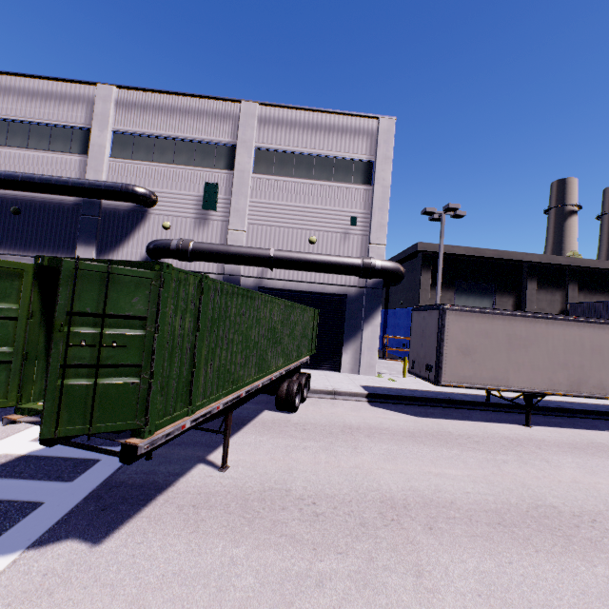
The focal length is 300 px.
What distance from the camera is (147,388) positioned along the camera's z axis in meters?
3.69

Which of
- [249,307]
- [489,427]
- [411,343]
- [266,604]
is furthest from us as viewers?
[411,343]

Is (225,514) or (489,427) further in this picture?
(489,427)

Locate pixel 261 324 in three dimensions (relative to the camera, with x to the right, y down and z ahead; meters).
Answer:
(-1.04, 0.47, 7.35)

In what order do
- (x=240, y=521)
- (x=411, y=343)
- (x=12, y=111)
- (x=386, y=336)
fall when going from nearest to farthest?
(x=240, y=521)
(x=411, y=343)
(x=12, y=111)
(x=386, y=336)

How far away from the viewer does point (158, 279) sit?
375 cm

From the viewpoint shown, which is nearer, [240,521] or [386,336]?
[240,521]

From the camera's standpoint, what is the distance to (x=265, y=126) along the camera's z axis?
17.6 m

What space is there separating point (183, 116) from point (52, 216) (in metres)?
9.11

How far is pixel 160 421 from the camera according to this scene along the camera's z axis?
13.0ft

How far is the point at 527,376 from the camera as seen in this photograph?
10648mm

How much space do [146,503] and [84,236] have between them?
16.6 meters

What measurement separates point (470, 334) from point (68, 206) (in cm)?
2082

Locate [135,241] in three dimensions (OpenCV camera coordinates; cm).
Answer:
(-940, -352, 1694)

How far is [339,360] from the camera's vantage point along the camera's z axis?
688 inches

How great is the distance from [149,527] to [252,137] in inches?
714

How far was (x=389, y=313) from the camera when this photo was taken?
1452 inches

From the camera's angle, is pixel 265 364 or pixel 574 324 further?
pixel 574 324

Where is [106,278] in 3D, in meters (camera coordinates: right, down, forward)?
(-2.26, -0.30, 3.46)

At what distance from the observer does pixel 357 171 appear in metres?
17.9

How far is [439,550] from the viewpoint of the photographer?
433 centimetres

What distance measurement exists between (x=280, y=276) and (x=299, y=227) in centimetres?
300

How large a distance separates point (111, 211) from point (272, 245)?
29.9ft
